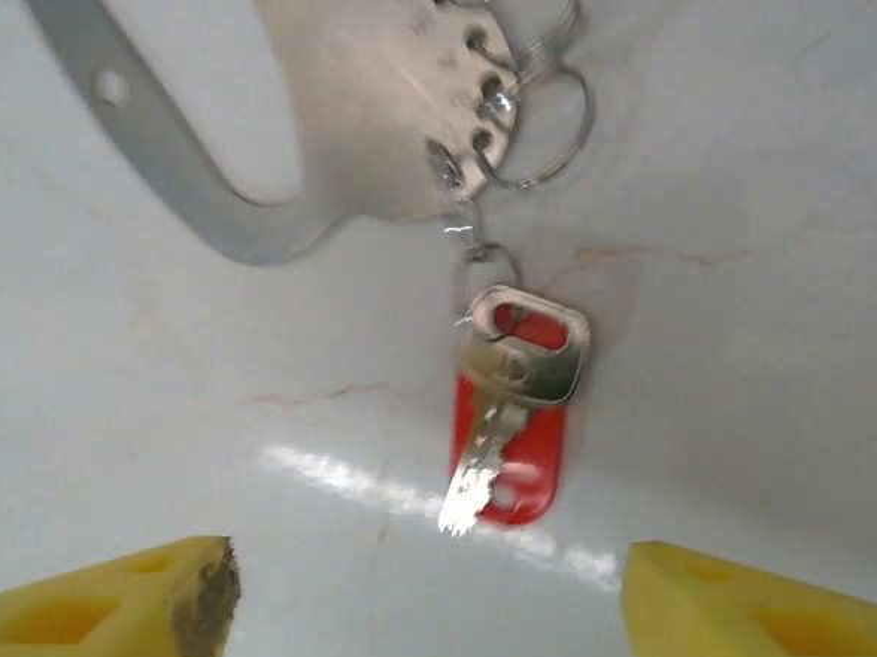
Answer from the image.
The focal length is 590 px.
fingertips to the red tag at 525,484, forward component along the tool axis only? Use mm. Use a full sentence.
Measured along the approach axis, the fingertips are short of the red tag at 525,484 by 27 mm.
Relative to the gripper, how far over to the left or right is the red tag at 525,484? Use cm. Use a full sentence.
In the left-right direction, the red tag at 525,484 is displaced from the claw by 2.0 cm right.
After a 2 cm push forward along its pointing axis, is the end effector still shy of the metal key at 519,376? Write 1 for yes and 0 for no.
1
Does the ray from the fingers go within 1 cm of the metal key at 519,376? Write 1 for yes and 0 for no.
0
